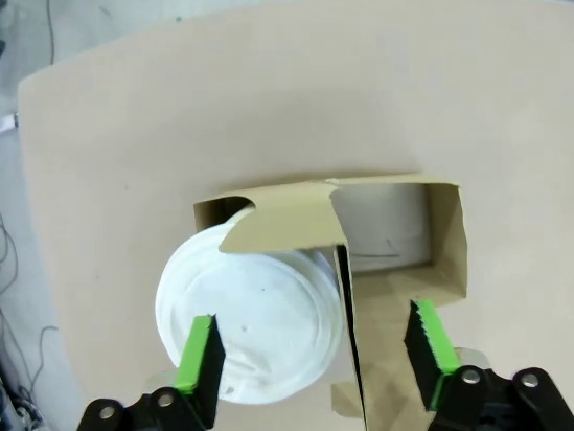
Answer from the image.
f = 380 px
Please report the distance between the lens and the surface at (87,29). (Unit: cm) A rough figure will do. 119 cm, roughly.
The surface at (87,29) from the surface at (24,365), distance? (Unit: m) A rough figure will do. Just about 1.51 m.
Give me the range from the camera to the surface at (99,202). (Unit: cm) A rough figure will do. Close to 35 cm.
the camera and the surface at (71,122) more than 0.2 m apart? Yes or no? Yes.
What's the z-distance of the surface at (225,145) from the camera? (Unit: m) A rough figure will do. Around 0.33 m.
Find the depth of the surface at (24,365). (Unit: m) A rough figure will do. Estimated at 1.39 m.
